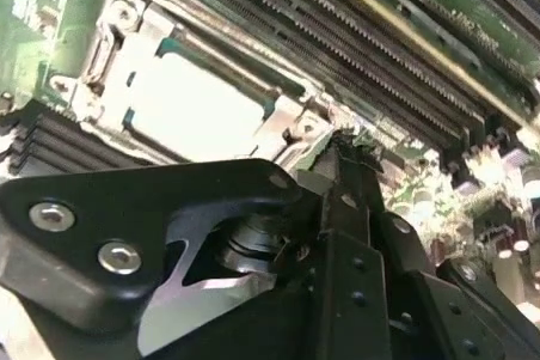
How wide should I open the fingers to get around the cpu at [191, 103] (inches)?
1.8 inches
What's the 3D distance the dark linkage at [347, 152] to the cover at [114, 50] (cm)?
8.4 centimetres
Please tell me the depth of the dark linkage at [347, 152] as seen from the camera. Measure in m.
0.157 metres
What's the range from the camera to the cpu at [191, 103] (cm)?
16.5 centimetres
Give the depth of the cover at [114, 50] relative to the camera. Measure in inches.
6.2 inches
